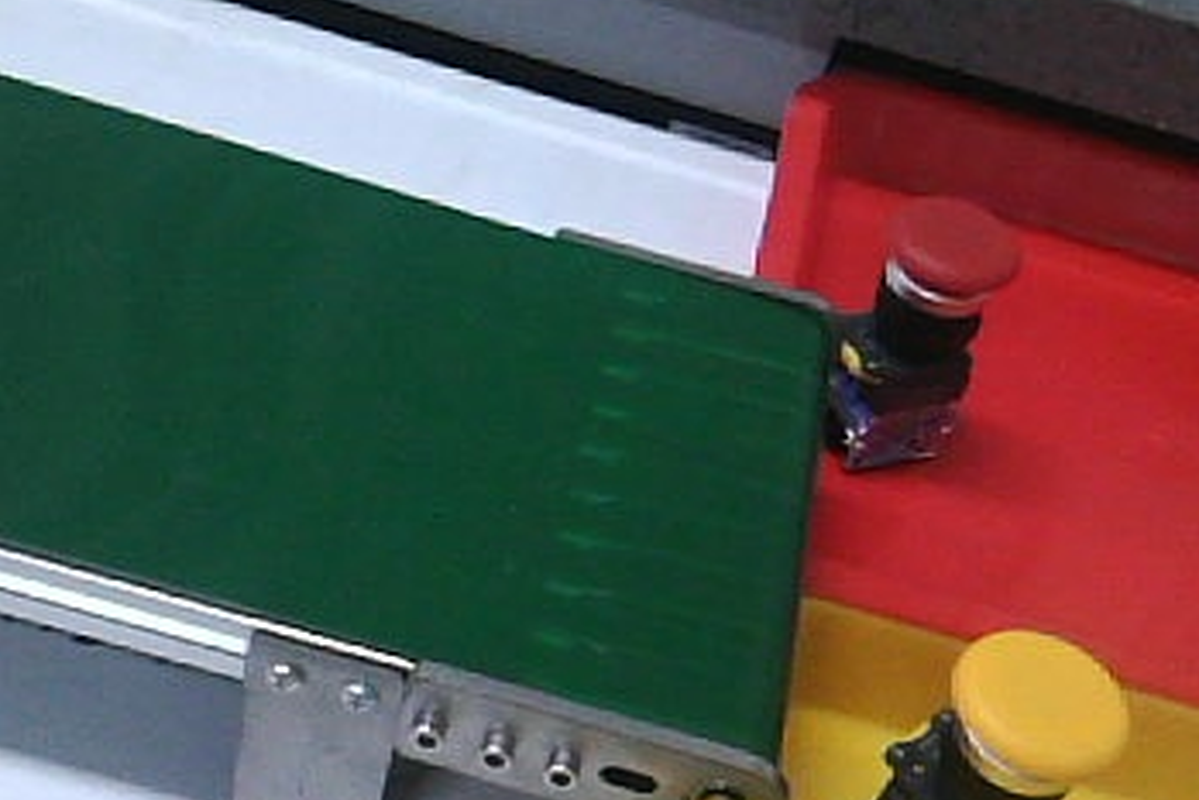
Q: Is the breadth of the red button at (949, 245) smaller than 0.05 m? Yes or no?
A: Yes.
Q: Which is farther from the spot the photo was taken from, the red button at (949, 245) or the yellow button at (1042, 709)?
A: The red button is the farther one.
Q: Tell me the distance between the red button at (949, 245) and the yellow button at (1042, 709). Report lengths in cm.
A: Around 15.9 cm, point to point.
